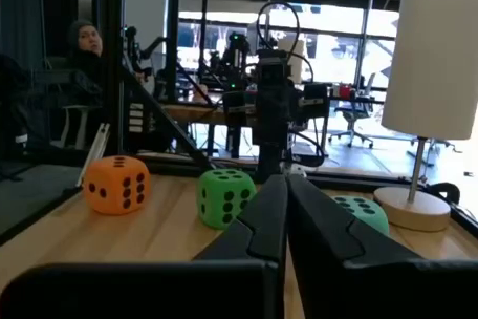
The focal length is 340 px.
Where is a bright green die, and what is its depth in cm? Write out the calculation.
Location: (225, 188)
Endpoints: (200, 216), (241, 171)
Size in pixels = √((241 − 200)² + (216 − 171)²) = 61 px
Actual size ≈ 10.0 cm
Distance from the camera = focal length × actual size ÷ size in pixels = 340 × 10.0 ÷ 61 = 55.7 cm
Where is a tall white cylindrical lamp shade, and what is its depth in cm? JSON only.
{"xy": [447, 12], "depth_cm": 52.2}
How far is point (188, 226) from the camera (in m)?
0.55
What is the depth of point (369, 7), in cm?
459.5
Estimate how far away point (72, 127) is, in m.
0.90
